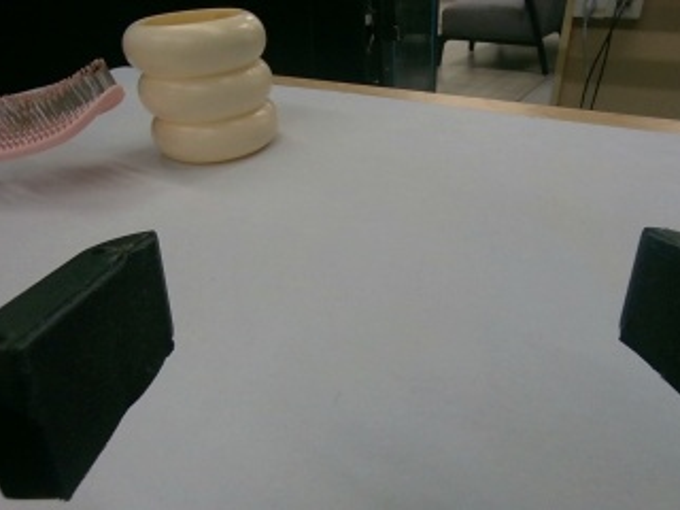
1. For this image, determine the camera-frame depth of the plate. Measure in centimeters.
I don't see a plate.
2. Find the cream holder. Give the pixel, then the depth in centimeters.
x=202, y=86, 33.3 centimetres
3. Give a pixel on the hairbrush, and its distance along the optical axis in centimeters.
x=30, y=105, 32.5 centimetres
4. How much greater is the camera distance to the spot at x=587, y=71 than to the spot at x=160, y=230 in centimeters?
The extra depth of the spot at x=587, y=71 over the spot at x=160, y=230 is 102.9 centimetres.
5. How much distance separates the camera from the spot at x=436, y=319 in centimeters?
The spot at x=436, y=319 sits 19.7 centimetres from the camera.
